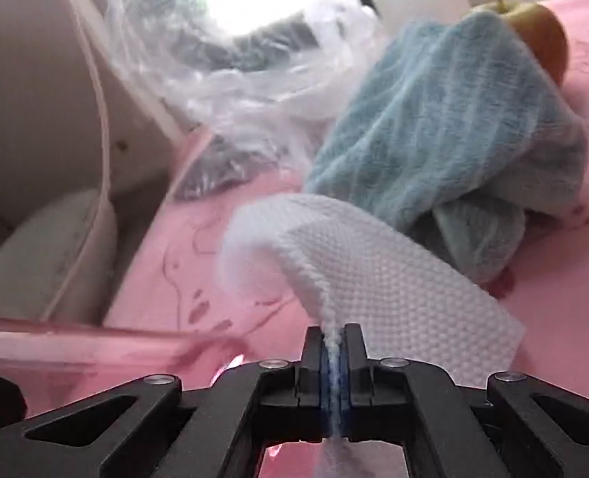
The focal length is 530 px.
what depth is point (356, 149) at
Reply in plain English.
Depth: 247mm.
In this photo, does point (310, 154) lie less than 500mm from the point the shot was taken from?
Yes
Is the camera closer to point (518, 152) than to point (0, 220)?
Yes
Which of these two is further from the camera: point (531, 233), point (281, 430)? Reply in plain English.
Point (531, 233) sits farther back.
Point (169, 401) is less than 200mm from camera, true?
Yes
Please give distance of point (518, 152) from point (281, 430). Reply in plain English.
Around 155mm.
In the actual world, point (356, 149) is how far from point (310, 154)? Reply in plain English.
roughly 82mm
